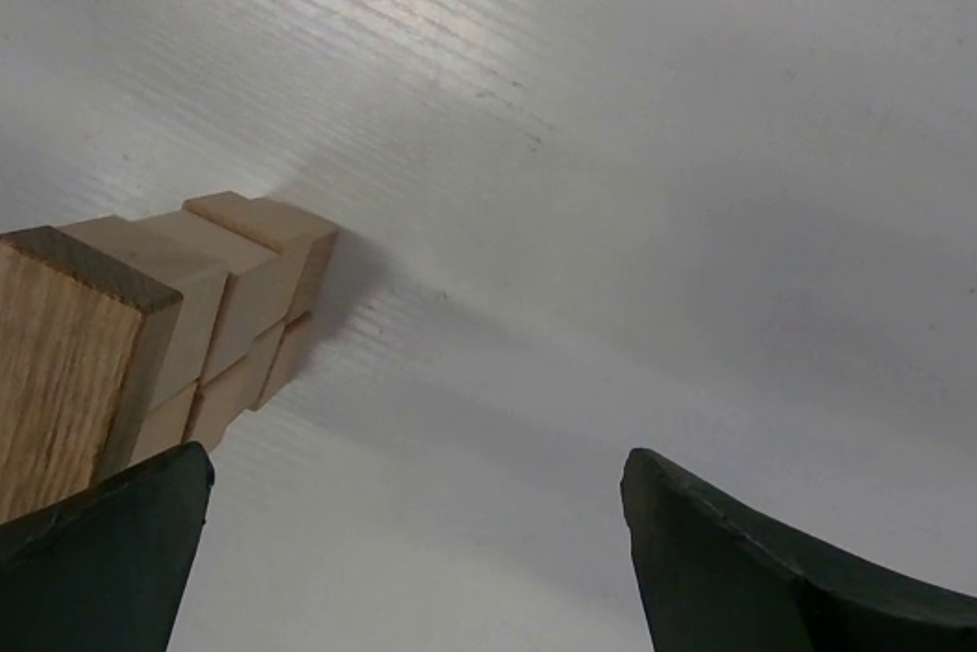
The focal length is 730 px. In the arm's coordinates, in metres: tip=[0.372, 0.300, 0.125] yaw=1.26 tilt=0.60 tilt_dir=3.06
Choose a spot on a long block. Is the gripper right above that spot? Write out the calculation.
Long block: at (73, 326)
Spot straight below the gripper: (476, 337)
Offset right in the image ~ -0.053 m
Offset up in the image ~ 0.033 m
Image right, in the arm's axes = (cos(yaw), sin(yaw)) = (cos(1.26), sin(1.26)) = (0.306, 0.952)
Image up, in the arm's axes = (-sin(yaw), cos(yaw)) = (-0.952, 0.306)
Move = offset right * image right + offset up * image up = -0.053 * (0.306, 0.952) + 0.033 * (-0.952, 0.306) = (-0.048, -0.040) m
New position = tip + move = (0.372, 0.300) + (-0.048, -0.040) = (0.324, 0.260) m
Length of the move = sqrt((-0.048)**2 + (-0.040)**2) = 0.062 m
Lined up (within 0.02 m)? 0.062 >= 0.02, so no
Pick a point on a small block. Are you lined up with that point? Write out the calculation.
Small block: at (295, 341)
Spot straight below the gripper: (476, 337)
Offset right in the image ~ -0.061 m
Offset up in the image ~ 0.000 m
Image right, in the arm's axes = (cos(yaw), sin(yaw)) = (cos(1.26), sin(1.26)) = (0.306, 0.952)
Image up, in the arm's axes = (-sin(yaw), cos(yaw)) = (-0.952, 0.306)
Move = offset right * image right + offset up * image up = -0.061 * (0.306, 0.952) + 0.000 * (-0.952, 0.306) = (-0.019, -0.058) m
New position = tip + move = (0.372, 0.300) + (-0.019, -0.058) = (0.353, 0.242) m
Length of the move = sqrt((-0.019)**2 + (-0.058)**2) = 0.061 m
Lined up (within 0.02 m)? 0.061 >= 0.02, so no
